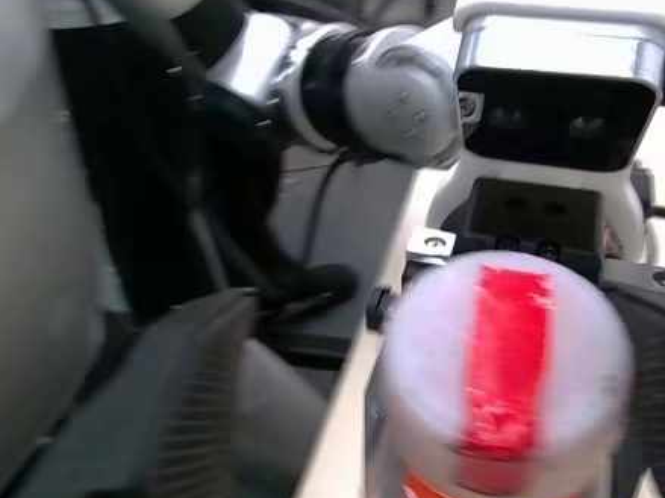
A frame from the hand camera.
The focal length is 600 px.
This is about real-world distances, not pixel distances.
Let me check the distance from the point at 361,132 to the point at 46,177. 6.4 inches
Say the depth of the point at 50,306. 13.6 inches
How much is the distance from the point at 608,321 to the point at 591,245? 2.3 inches
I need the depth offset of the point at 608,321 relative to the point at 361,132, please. -8.8 inches
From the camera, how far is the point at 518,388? 3.3 inches
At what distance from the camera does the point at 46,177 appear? 12.3 inches
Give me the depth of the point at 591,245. 5.6 inches
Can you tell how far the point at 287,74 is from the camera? 13.0 inches
